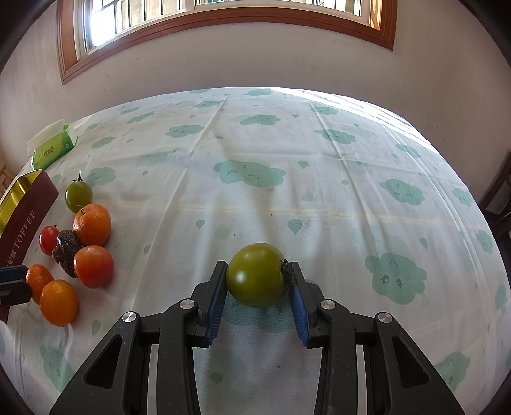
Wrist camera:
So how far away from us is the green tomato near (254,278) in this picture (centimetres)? Roughly 9.5 cm from the viewpoint.
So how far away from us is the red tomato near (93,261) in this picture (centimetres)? Roughly 10.0 cm from the viewpoint.
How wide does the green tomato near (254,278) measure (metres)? Around 0.031 m, I'd say.
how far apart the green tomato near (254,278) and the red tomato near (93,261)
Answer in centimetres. 11.4 cm or so.
